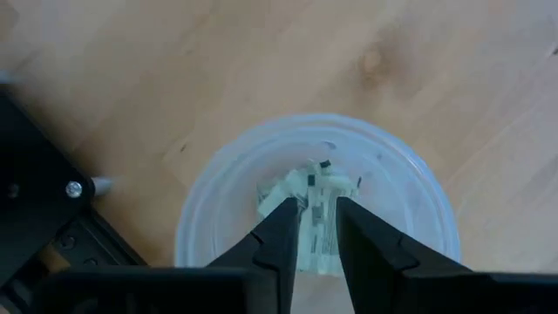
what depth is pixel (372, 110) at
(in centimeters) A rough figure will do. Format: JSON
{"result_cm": 19}
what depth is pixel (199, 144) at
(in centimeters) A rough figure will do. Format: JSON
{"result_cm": 19}
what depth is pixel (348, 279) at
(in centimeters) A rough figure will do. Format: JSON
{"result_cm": 9}
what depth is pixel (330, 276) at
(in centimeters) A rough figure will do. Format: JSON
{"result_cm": 19}
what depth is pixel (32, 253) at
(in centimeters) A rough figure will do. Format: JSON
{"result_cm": 17}
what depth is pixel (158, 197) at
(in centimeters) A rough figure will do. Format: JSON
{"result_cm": 19}
